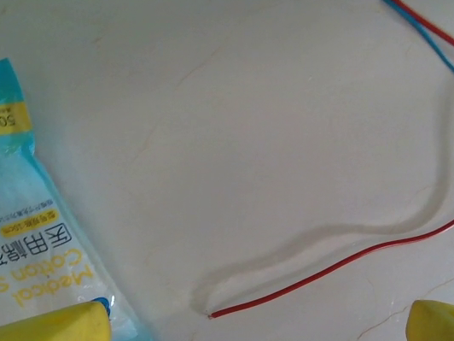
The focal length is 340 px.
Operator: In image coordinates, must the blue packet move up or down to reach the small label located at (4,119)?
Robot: up
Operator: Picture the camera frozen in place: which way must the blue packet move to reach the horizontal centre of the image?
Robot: right
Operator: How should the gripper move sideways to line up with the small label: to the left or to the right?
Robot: left
